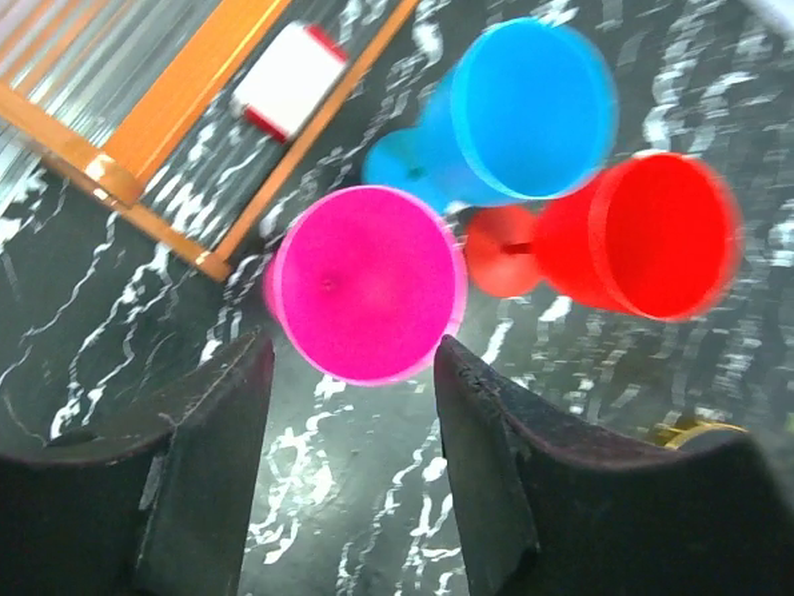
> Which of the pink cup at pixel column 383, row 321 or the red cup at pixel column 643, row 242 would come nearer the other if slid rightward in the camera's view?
The pink cup
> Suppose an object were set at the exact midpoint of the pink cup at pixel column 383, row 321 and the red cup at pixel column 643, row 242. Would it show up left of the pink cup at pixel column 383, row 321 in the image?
No
